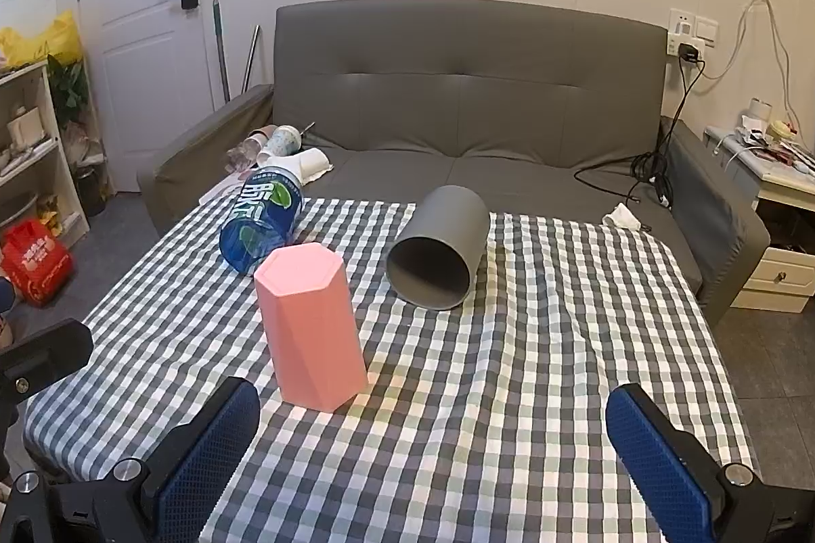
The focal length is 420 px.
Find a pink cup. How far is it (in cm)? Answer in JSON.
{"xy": [311, 327], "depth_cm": 22.4}
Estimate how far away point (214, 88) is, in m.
1.32
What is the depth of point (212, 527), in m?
0.18
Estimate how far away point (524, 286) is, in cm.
37.0
